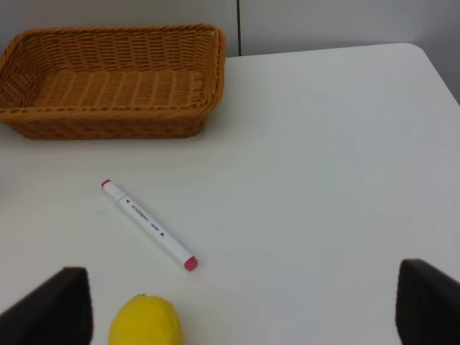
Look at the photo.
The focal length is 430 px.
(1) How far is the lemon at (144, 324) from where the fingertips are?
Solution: 24.0 centimeters.
